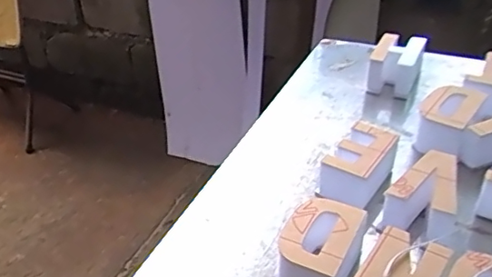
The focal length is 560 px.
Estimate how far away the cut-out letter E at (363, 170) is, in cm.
56.3
